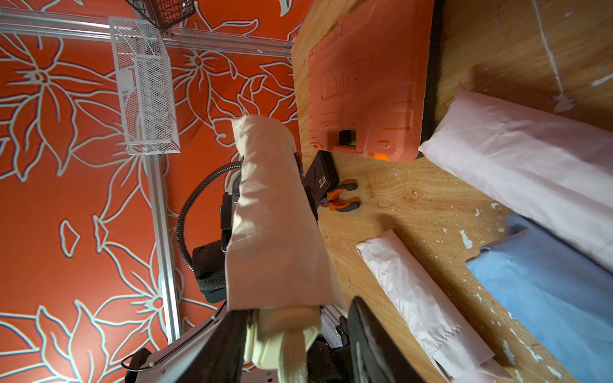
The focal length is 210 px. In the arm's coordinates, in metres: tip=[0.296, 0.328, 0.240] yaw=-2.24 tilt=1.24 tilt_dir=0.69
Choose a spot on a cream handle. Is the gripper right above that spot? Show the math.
Cream handle: at (286, 345)
Going straight down, the gripper lands at: (541, 240)
Gap right in the picture ≈ 0.012 m (as if seen from straight overhead; perspective puts the point's pixel left of the landing spot)
Gap up in the picture ≈ -0.002 m
Picture right, in the arm's axes = (cos(yaw), sin(yaw)) = (cos(-2.24), sin(-2.24)) = (-0.620, -0.784)
Picture up, in the arm's axes = (-sin(yaw), cos(yaw)) = (0.784, -0.620)
Move = gap right × picture right + gap up × picture up = 0.012 × (-0.620, -0.784) + (-0.002) × (0.784, -0.620) = (-0.009, -0.008) m
Target = tip + move = (0.296, 0.328) + (-0.009, -0.008) = (0.287, 0.320) m
Length of the move = √((-0.009)² + (-0.008)²) = 0.012 m
Lined up (within 0.02 m)? 0.012 < 0.02, so yes
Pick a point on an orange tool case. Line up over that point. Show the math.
Orange tool case: at (365, 83)
Going straight down, the gripper lands at: (541, 240)
Gap right in the picture ≈ -0.200 m
Gap up in the picture ≈ 0.125 m
Picture right, in the arm's axes = (cos(yaw), sin(yaw)) = (cos(-2.24), sin(-2.24)) = (-0.620, -0.784)
Picture up, in the arm's axes = (-sin(yaw), cos(yaw)) = (0.784, -0.620)
Move = gap right × picture right + gap up × picture up = -0.200 × (-0.620, -0.784) + 0.125 × (0.784, -0.620) = (0.222, 0.079) m
Target = tip + move = (0.296, 0.328) + (0.222, 0.079) = (0.518, 0.407) m
Length of the move = √(0.222² + 0.079²) = 0.236 m
Lined up before the move (within 0.02 m)? 0.236 ≥ 0.02, so no
